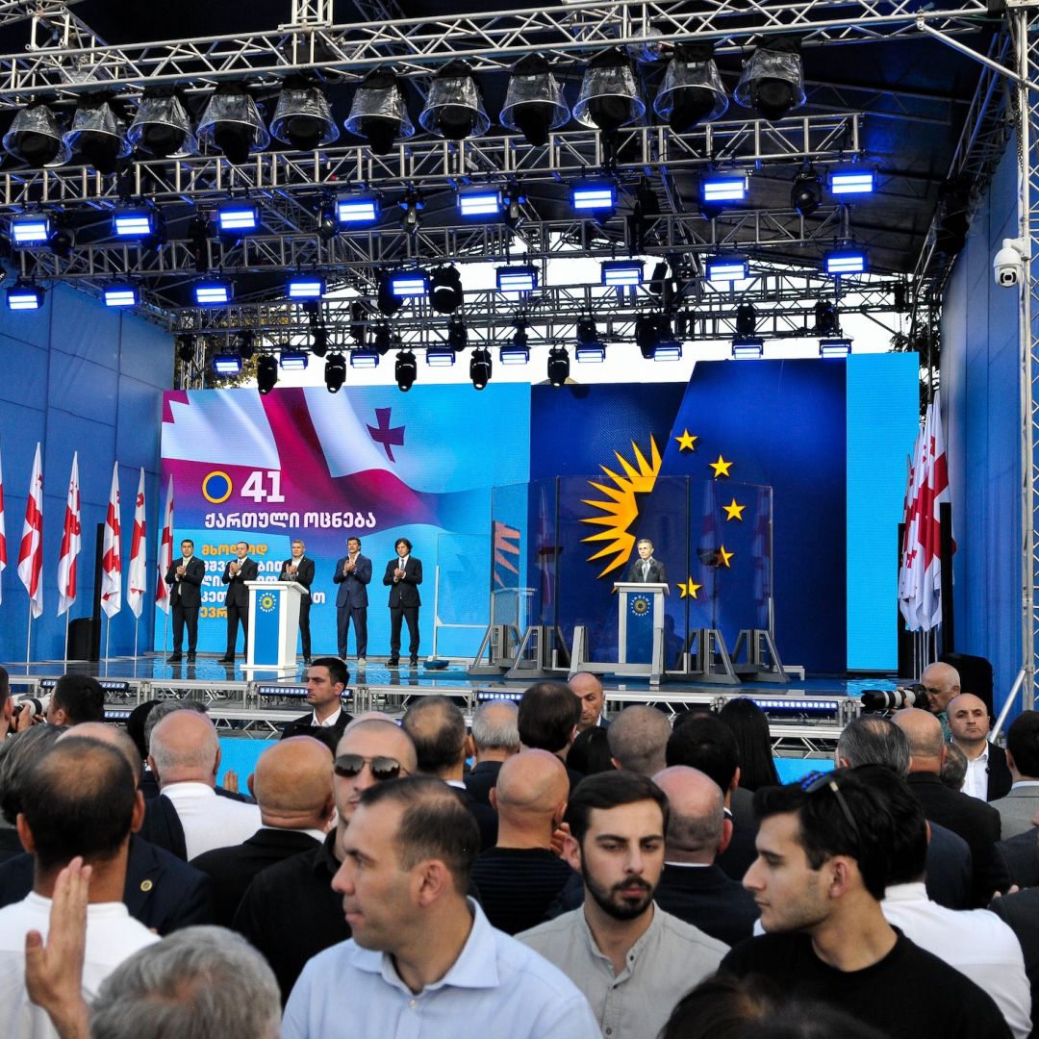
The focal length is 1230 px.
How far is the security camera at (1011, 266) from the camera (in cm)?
830.5
